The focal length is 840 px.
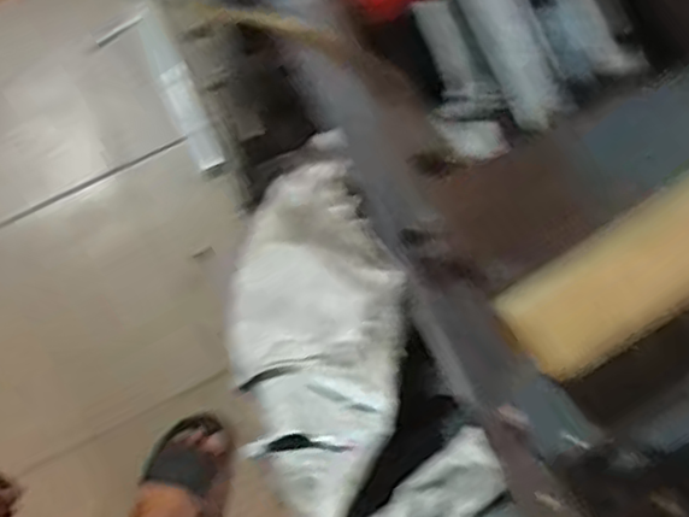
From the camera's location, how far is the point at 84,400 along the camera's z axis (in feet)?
4.988

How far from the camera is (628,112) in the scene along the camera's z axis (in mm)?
566

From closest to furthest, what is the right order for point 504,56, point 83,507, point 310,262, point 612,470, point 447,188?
1. point 447,188
2. point 612,470
3. point 504,56
4. point 310,262
5. point 83,507

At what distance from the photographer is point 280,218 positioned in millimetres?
1150

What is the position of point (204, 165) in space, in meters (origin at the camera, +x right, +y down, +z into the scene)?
(-0.273, -0.180, 1.630)

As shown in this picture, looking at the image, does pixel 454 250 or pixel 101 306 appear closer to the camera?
pixel 454 250

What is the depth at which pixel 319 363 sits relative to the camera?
39.02 inches

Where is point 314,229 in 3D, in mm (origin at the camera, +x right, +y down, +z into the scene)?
(-37, -36, 1048)

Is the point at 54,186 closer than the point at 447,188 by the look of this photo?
No

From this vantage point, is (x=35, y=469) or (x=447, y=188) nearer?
(x=447, y=188)

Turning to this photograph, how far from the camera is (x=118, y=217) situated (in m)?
1.619

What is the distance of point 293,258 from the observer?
3.668ft

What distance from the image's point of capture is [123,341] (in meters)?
1.537

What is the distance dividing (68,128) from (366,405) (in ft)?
3.407

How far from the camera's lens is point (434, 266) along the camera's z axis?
1.875ft

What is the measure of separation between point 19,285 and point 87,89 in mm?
426

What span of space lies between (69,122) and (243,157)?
0.387 m

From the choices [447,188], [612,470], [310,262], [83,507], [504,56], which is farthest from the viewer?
[83,507]

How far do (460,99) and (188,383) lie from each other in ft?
2.879

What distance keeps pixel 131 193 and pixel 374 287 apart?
0.818 metres

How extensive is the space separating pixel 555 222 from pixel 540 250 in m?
0.020

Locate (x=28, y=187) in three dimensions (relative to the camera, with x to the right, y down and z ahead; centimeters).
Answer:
(-61.3, -13.8, 161.1)

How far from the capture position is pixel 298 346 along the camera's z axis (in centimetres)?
101.5
